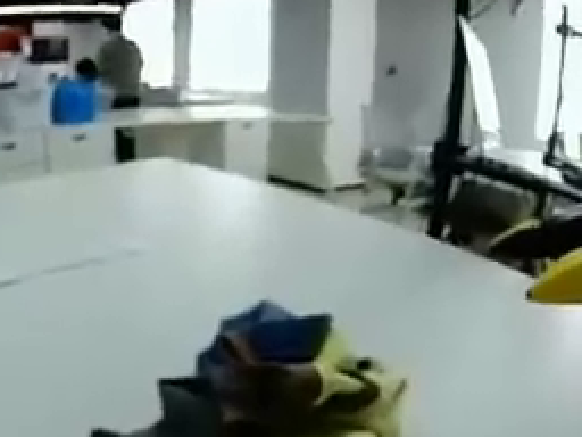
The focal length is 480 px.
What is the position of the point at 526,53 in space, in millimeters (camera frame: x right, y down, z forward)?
(2174, -1582, 3864)

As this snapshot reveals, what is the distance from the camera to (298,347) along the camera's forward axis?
0.299 m

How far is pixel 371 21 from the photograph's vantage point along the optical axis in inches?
167.94

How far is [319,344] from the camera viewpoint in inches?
11.77

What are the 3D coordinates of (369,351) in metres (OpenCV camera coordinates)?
(0.073, 0.116, 0.421)

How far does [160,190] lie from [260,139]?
2.427 m

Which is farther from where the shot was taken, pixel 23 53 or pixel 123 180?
pixel 23 53

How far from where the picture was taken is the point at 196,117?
3010mm

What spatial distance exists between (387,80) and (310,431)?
15.703ft

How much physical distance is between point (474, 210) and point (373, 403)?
6.721ft

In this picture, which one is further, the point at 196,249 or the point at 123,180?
the point at 123,180

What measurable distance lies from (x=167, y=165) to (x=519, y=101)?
381.8 centimetres

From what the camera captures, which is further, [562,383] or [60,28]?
[60,28]

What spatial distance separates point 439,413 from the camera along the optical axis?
0.342m

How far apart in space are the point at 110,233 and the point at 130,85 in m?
3.907

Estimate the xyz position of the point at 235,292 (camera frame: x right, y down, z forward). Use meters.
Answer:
(-0.059, 0.079, 0.509)

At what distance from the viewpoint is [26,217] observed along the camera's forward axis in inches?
28.32

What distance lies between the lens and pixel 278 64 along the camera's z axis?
4.296m

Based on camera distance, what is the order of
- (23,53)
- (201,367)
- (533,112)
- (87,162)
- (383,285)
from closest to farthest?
1. (201,367)
2. (383,285)
3. (87,162)
4. (533,112)
5. (23,53)

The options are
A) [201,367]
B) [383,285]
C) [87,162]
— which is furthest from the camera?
[87,162]

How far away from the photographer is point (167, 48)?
5.883m

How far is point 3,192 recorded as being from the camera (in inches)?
35.36

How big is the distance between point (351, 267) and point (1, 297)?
423mm
